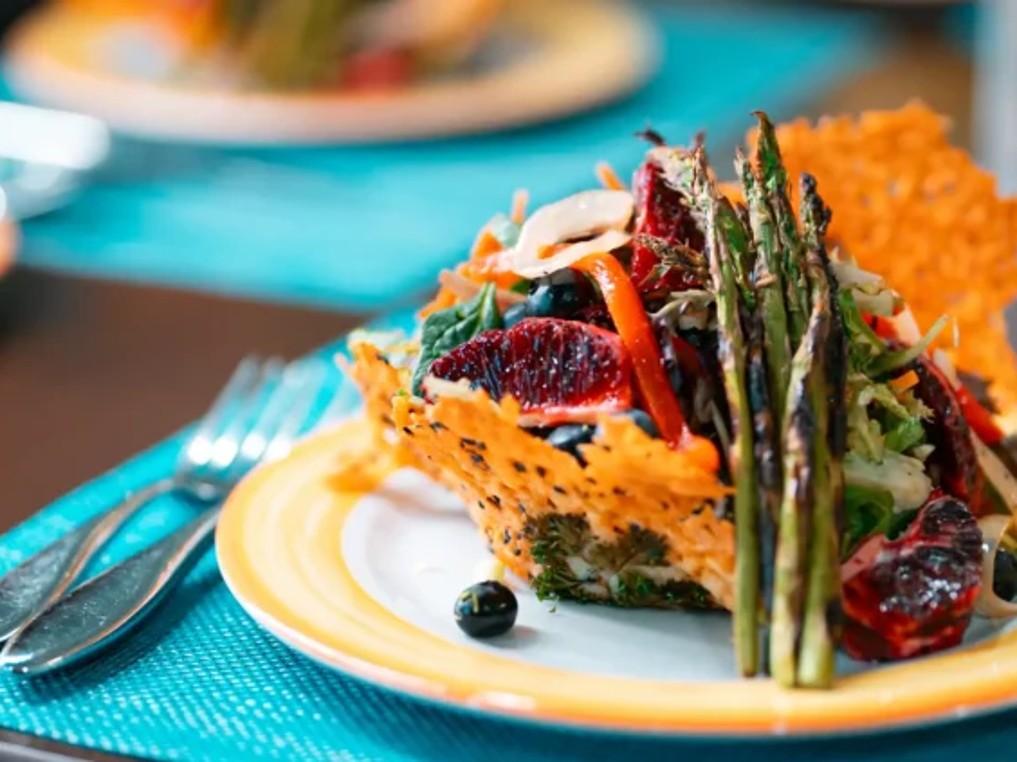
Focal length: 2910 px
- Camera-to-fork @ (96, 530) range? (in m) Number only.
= 0.837
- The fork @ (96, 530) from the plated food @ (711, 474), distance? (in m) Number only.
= 0.214
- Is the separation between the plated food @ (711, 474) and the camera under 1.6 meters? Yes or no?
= yes
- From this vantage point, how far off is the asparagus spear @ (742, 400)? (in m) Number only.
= 0.745
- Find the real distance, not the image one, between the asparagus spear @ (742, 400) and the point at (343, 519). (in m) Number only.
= 0.136
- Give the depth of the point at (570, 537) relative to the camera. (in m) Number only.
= 0.755
